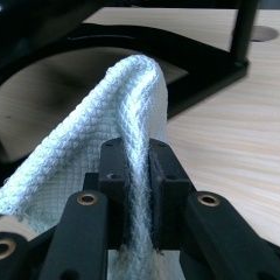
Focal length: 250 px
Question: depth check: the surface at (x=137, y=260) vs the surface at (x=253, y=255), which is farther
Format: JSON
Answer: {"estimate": "surface at (x=137, y=260)"}

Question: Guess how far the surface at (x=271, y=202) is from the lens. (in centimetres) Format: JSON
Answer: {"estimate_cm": 15.3}

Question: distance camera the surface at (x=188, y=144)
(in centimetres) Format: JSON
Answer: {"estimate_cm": 19.0}

